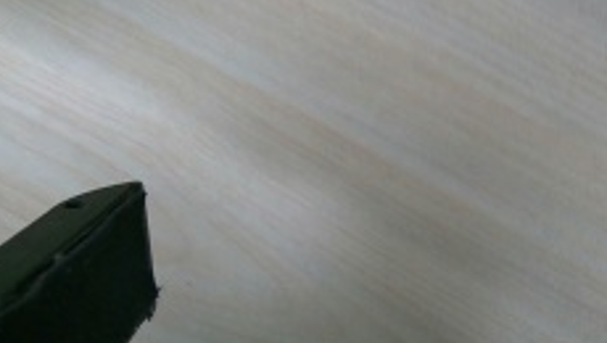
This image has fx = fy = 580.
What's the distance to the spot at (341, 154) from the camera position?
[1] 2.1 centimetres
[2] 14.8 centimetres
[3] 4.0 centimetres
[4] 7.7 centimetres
2

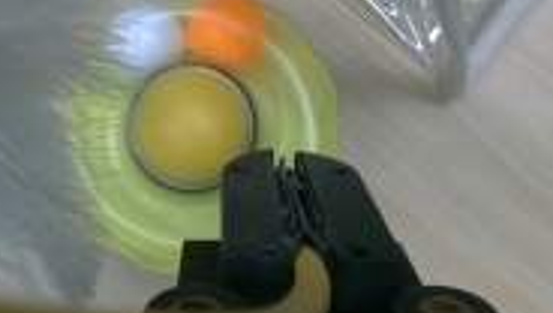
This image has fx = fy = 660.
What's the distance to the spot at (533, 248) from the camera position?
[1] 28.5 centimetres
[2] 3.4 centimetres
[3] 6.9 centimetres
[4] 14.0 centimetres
1

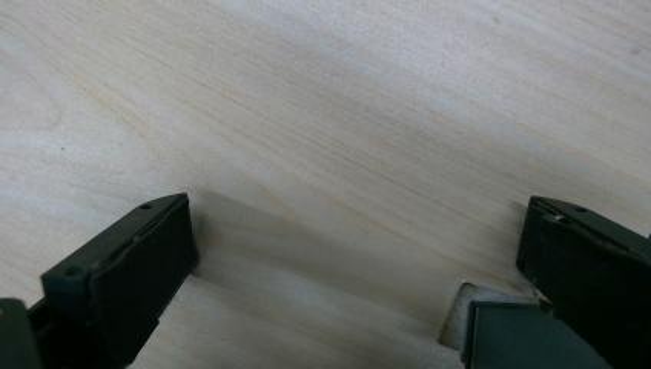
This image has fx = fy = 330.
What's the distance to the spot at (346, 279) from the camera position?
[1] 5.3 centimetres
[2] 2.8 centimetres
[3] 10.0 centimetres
3

